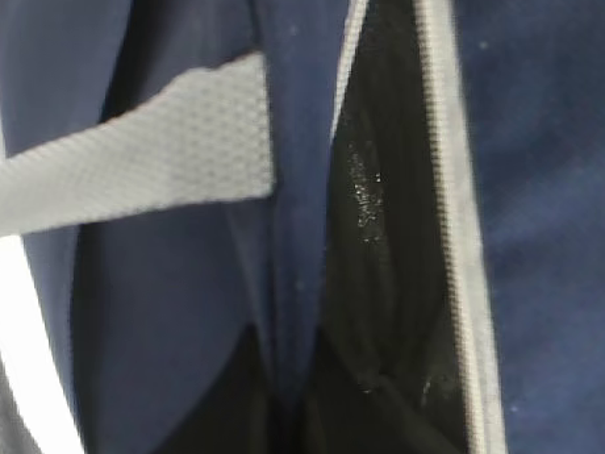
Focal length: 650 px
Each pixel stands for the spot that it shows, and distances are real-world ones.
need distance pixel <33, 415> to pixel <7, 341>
around 40 mm
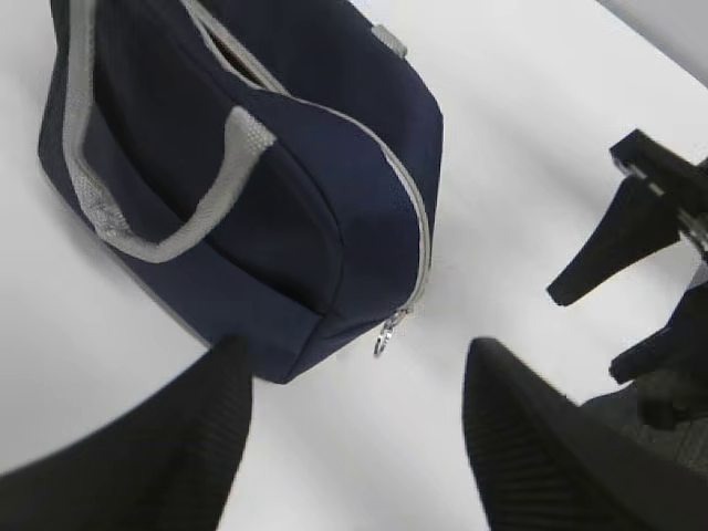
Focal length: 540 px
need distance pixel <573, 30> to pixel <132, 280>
around 544 mm
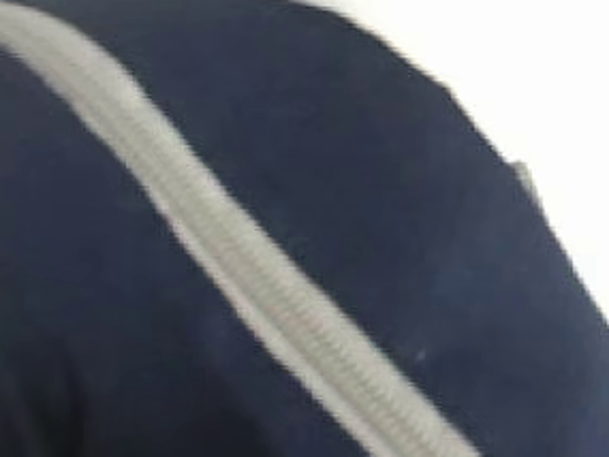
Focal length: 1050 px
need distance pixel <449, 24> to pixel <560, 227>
around 121 mm
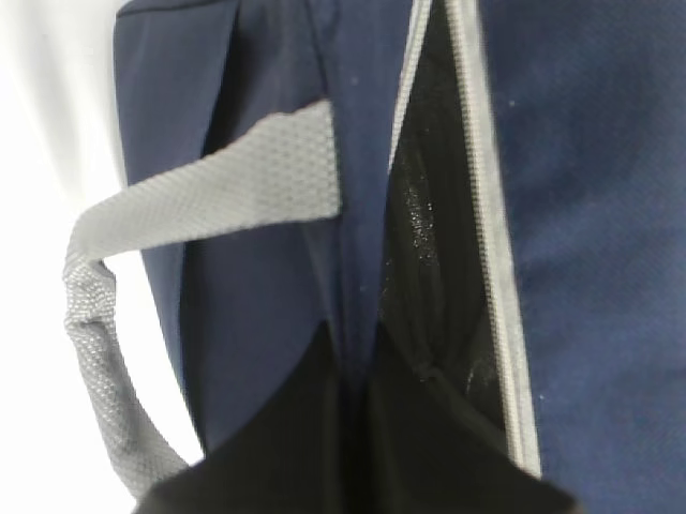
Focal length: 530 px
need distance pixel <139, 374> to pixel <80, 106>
around 156 mm
